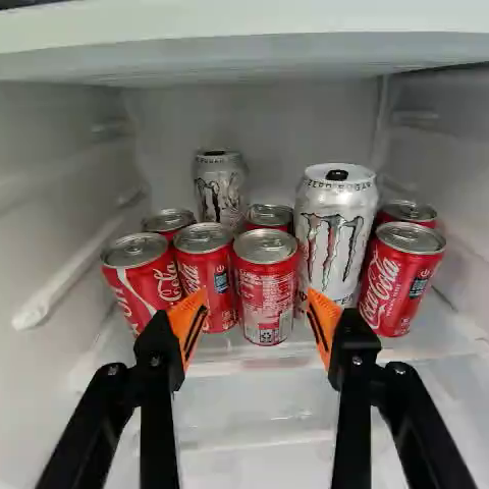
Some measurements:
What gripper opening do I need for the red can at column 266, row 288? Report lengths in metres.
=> 0.049 metres.
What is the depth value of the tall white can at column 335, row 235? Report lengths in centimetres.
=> 20.6 centimetres.
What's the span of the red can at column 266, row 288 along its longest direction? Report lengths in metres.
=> 0.105 metres.
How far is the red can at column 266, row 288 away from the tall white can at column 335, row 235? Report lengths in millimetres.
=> 74 millimetres.
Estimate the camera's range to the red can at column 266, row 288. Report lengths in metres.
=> 0.192 metres.
